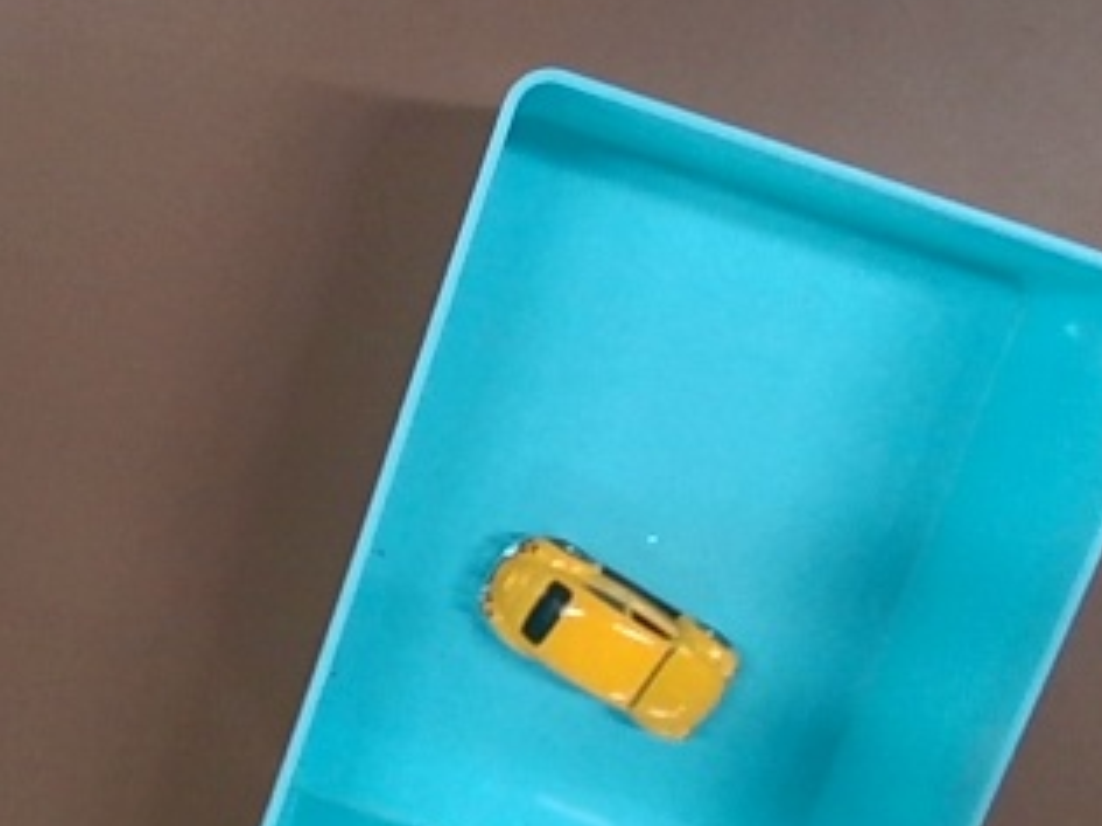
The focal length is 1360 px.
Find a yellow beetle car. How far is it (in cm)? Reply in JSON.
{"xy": [575, 617], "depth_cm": 53.1}
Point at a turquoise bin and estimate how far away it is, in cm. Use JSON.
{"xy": [841, 407], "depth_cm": 54.6}
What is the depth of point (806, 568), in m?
0.557
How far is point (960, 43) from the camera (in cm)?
52.3
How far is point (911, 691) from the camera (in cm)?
52.7
